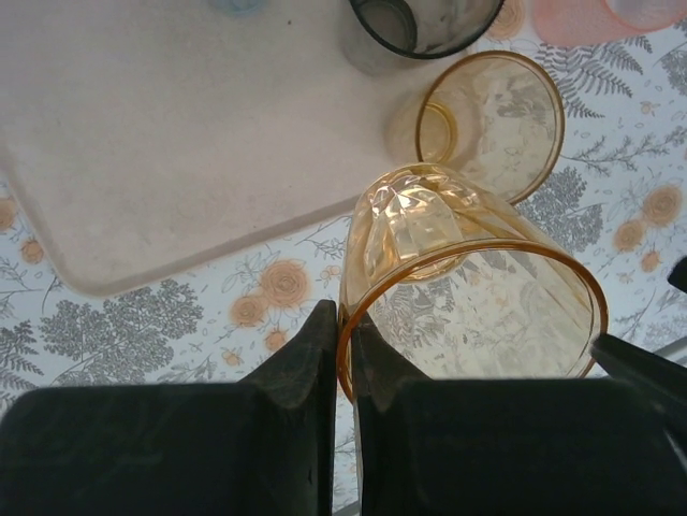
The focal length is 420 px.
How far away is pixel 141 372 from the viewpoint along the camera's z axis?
1.287ft

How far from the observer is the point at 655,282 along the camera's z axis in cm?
41.8

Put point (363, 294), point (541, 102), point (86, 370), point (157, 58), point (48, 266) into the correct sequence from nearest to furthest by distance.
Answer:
point (363, 294)
point (541, 102)
point (157, 58)
point (48, 266)
point (86, 370)

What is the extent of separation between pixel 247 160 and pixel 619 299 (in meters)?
0.386

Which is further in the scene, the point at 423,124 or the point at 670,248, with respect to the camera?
the point at 670,248

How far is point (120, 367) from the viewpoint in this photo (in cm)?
38.9

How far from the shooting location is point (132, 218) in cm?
35.2

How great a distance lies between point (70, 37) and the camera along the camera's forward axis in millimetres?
314

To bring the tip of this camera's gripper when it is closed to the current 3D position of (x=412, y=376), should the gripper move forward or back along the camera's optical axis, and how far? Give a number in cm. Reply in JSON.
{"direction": "back", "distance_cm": 6.6}

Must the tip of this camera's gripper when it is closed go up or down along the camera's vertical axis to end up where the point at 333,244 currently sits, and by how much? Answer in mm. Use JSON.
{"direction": "up", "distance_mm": 32}

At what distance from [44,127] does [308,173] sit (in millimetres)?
211

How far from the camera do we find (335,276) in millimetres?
386

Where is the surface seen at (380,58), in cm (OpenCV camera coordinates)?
(3.3, -16.1, 33.7)

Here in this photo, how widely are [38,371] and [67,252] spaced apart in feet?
0.399

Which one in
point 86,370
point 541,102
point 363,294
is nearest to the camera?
point 363,294

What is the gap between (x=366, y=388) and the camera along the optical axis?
0.075m

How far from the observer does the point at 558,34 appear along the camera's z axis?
32.3 cm

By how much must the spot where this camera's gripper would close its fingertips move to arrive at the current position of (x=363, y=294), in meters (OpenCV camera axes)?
(0.006, -0.009, -0.028)

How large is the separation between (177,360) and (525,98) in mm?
353

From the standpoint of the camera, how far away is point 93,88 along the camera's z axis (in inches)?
12.77

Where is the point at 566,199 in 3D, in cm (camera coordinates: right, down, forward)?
(21.0, -5.5, 38.7)

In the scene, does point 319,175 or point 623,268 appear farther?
point 623,268

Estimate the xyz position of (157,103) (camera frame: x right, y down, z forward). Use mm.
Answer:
(-145, -123, 331)

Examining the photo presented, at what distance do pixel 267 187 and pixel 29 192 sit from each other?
0.193m

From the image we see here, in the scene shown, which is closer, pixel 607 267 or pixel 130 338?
pixel 130 338

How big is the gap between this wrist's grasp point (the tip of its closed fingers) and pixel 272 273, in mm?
238

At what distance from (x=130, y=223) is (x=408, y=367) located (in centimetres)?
33.1
